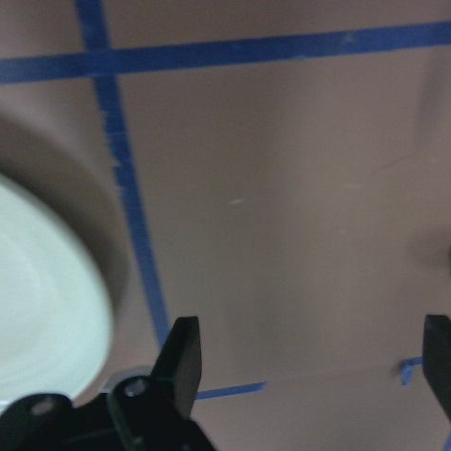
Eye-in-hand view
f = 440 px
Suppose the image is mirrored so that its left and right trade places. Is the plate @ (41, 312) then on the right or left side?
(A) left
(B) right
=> (B) right
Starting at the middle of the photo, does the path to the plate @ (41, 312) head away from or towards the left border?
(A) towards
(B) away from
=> (A) towards
